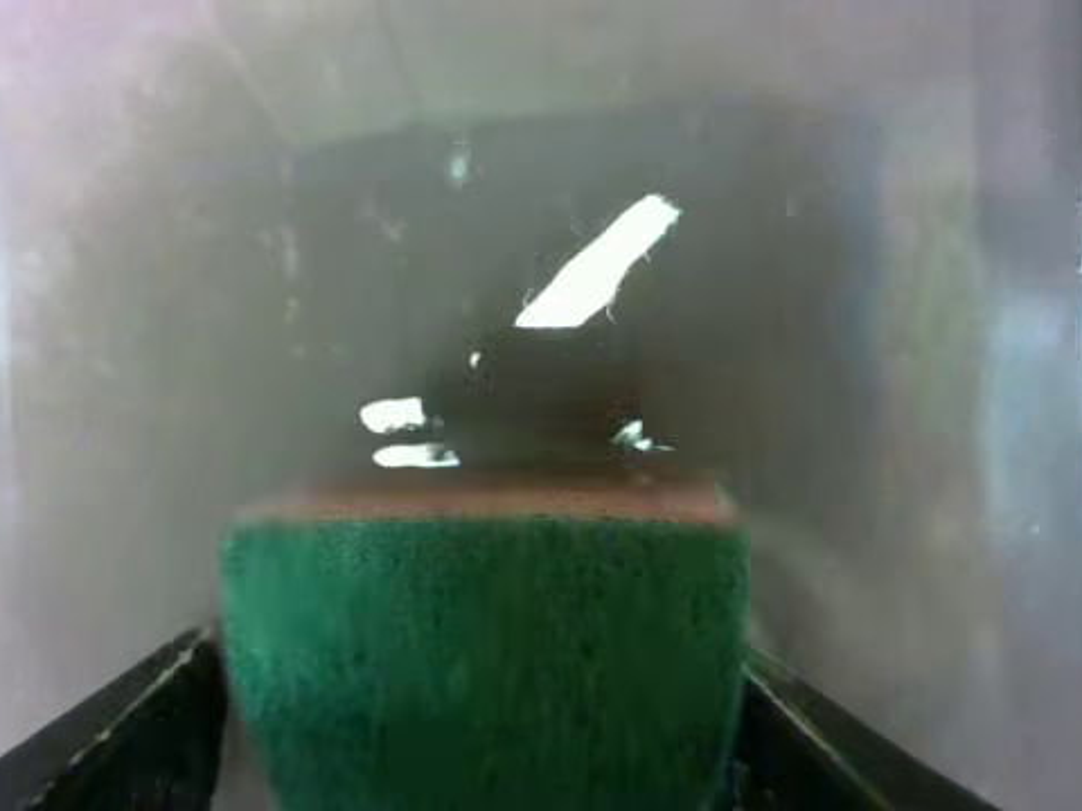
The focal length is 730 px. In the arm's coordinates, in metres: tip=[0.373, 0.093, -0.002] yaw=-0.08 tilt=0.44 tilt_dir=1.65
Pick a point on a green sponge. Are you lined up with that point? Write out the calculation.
Green sponge: at (483, 645)
Going straight down, the gripper lands at: (454, 671)
Error right in the image: about 0.005 m
Error up in the image: about 0.011 m
Image right, in the arm's axes = (cos(yaw), sin(yaw)) = (cos(-0.08), sin(-0.08)) = (0.997, -0.080)
Image up, in the arm's axes = (-sin(yaw), cos(yaw)) = (0.080, 0.997)
Move = error right * image right + error up * image up = 0.005 * (0.997, -0.080) + 0.011 * (0.080, 0.997) = (0.006, 0.011) m
Target = tip + move = (0.373, 0.093) + (0.006, 0.011) = (0.379, 0.104) m
Distance to move = sqrt(0.006^2 + 0.011^2) = 0.013 m
Lined up (within 0.02 m)? 0.013 < 0.02, so yes
